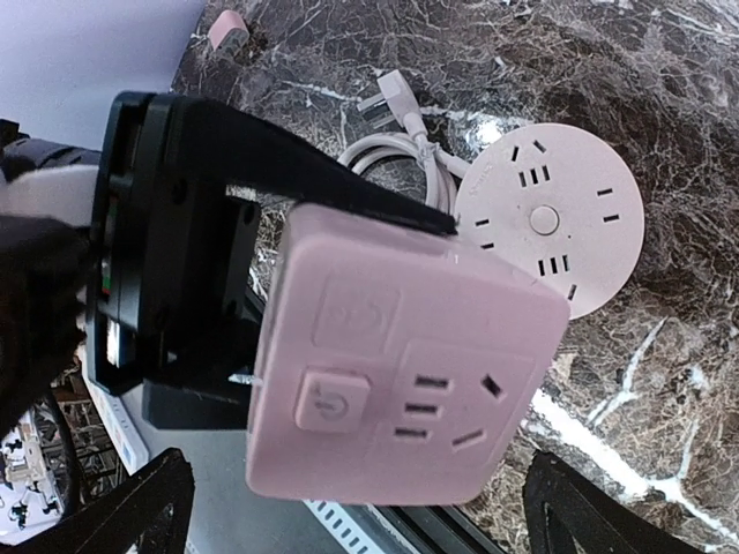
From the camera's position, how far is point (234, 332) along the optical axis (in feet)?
0.455

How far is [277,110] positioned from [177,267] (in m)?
0.272

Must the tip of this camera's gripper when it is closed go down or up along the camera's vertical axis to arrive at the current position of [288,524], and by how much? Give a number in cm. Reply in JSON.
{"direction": "down", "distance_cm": 20.0}

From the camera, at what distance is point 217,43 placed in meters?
0.360

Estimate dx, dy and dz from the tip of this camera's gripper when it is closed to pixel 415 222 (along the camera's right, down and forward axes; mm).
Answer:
(14, -66, 6)

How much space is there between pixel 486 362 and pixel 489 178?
145 millimetres

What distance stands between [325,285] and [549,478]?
0.072 meters

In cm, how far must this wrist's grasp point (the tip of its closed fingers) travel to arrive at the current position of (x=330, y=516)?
26.8

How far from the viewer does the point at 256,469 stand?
0.242 ft

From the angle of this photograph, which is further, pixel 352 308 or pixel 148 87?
pixel 148 87

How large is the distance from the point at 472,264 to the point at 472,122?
0.617ft

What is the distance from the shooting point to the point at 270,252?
0.343m

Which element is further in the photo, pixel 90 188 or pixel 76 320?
pixel 90 188

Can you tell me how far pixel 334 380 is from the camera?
0.222 feet

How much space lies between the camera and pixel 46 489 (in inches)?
83.30

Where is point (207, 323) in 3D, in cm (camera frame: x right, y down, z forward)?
(-5.4, 1.6, 13.4)

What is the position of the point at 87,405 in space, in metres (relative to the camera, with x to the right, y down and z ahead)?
(-1.976, 0.930, 2.314)

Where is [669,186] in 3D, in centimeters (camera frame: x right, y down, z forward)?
(16.2, -4.8, 15.9)

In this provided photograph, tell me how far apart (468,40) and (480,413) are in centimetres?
24.0

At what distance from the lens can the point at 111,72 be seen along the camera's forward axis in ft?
1.447

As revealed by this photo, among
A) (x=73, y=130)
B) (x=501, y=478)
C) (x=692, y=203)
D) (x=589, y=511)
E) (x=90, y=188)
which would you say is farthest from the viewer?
(x=73, y=130)

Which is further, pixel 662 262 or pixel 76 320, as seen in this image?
pixel 662 262

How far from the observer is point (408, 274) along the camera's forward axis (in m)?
0.065

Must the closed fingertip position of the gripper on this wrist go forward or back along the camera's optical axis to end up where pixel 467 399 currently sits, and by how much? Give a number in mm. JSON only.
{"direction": "back", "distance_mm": 18}

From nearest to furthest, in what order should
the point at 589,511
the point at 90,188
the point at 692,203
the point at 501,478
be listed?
1. the point at 589,511
2. the point at 90,188
3. the point at 692,203
4. the point at 501,478

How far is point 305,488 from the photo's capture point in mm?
77

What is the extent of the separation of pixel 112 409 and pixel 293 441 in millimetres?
704
